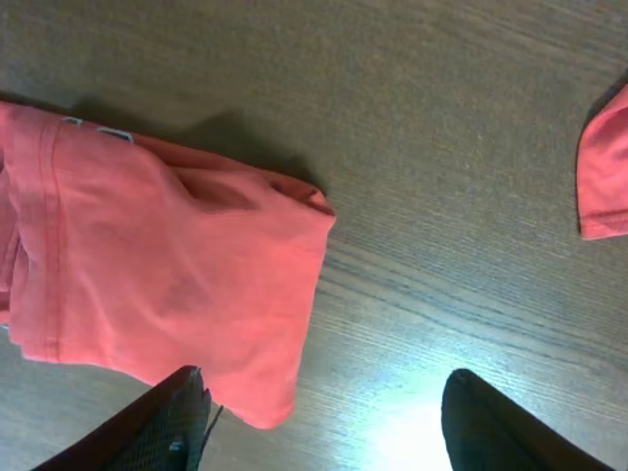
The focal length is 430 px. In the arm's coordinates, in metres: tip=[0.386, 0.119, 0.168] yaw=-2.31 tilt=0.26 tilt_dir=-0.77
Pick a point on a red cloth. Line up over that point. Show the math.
Red cloth: at (134, 247)
Where the gripper would land: (322, 250)
Error right in the image ≈ -0.110 m
Error up in the image ≈ 0.002 m
Image right, in the arm's axes = (cos(yaw), sin(yaw)) = (cos(-2.31), sin(-2.31)) = (-0.674, -0.739)
Image up, in the arm's axes = (-sin(yaw), cos(yaw)) = (0.739, -0.674)
Move = error right × image right + error up × image up = -0.110 × (-0.674, -0.739) + 0.002 × (0.739, -0.674) = (0.076, 0.080) m
Target = tip + move = (0.386, 0.119) + (0.076, 0.080) = (0.462, 0.199) m
Distance to move = √(0.076² + 0.080²) = 0.110 m
Lined up to begin with (within 0.02 m)? 0.110 ≥ 0.02, so no
